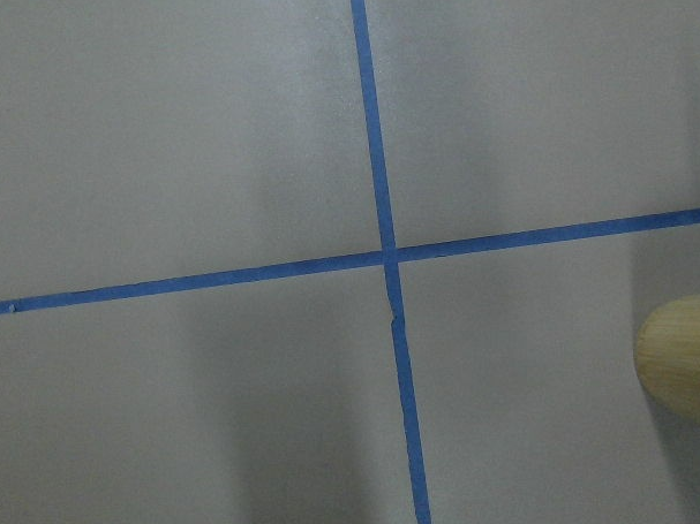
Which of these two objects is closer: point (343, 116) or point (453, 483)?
point (453, 483)

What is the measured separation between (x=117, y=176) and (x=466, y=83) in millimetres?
269

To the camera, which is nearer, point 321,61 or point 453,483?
point 453,483

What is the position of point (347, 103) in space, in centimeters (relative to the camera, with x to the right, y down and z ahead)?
(-0.2, -11.7, 39.0)

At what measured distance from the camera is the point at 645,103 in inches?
14.60

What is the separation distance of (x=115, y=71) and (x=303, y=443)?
0.315 m

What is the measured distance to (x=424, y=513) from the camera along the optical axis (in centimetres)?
36.4

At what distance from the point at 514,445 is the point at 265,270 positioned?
21.0 centimetres

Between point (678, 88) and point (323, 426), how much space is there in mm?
341

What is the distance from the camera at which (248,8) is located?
15.89 inches

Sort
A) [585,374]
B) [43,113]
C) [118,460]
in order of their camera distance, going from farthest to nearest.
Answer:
1. [43,113]
2. [118,460]
3. [585,374]

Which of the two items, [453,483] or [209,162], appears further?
[209,162]

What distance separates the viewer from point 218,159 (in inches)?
15.61

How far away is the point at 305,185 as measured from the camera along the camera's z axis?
15.31 inches

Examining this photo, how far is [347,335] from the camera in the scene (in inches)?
14.88

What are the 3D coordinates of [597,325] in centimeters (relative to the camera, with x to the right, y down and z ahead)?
(16.7, 4.3, 36.3)

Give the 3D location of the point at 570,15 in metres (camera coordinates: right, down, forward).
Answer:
(0.157, -0.177, 0.380)

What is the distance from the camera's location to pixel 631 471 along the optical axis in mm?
354

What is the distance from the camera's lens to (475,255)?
37.4 cm

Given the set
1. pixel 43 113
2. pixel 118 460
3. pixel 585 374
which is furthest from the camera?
pixel 43 113

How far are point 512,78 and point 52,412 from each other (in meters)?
0.416

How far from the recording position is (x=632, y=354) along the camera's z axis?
359 millimetres

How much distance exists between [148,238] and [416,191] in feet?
0.663
